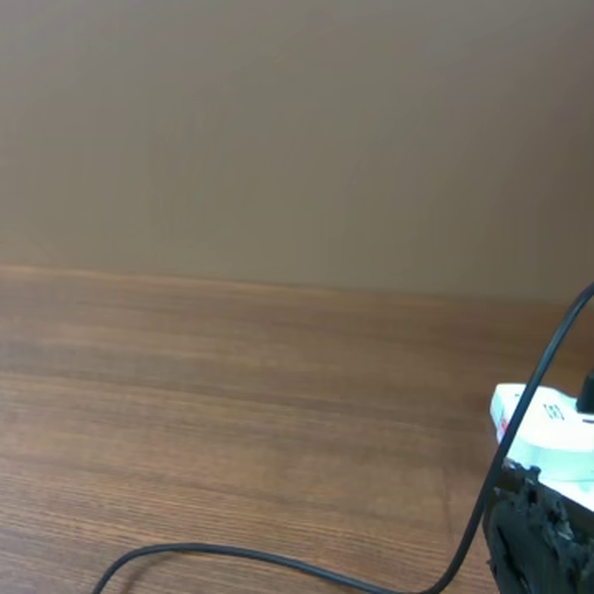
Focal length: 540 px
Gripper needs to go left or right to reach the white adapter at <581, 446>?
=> right
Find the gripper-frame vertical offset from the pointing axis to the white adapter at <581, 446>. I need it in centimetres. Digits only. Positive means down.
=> 13.4
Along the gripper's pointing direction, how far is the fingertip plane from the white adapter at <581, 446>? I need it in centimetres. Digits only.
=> 17.2
